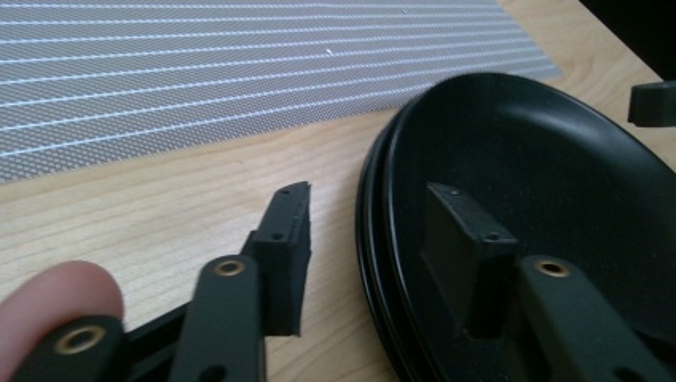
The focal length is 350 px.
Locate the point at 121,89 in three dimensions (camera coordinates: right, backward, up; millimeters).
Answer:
(-104, -167, 49)

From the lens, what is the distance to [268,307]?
7.7 cm

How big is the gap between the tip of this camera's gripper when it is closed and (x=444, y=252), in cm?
3.2

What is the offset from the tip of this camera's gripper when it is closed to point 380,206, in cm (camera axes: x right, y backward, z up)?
(0.6, -2.0, 0.1)

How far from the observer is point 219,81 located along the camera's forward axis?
0.619 ft

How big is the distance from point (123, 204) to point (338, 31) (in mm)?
185

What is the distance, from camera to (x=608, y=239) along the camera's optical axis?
21.2cm

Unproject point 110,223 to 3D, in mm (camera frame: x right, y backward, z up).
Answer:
(-89, -136, -13)

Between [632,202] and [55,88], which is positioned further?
[632,202]

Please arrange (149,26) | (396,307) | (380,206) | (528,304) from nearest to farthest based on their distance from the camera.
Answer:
(528,304) < (396,307) < (380,206) < (149,26)

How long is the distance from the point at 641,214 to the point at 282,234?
251 mm

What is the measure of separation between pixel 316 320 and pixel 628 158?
0.782ft

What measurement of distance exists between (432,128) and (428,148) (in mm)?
14

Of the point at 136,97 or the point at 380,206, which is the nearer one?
the point at 380,206

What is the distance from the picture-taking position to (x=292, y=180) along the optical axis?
6.81 inches

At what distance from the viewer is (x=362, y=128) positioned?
207 millimetres

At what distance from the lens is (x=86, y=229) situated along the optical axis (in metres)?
0.132

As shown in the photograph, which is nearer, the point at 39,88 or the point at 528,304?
the point at 528,304

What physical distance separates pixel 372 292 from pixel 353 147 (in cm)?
9.7

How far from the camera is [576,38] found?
0.401 metres

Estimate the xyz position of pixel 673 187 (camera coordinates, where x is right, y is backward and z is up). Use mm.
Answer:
(218, -222, 2)

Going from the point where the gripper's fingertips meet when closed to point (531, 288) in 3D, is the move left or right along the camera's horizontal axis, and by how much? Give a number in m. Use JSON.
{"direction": "right", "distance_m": 0.025}

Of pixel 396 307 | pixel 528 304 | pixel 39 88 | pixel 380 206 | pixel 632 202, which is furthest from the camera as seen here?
pixel 632 202

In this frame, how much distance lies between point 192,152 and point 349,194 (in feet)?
0.262

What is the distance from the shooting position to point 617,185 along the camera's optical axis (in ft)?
0.742

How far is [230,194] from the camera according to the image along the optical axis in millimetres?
158

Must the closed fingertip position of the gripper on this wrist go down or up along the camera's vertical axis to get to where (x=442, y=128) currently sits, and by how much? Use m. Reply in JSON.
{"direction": "up", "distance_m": 0.043}
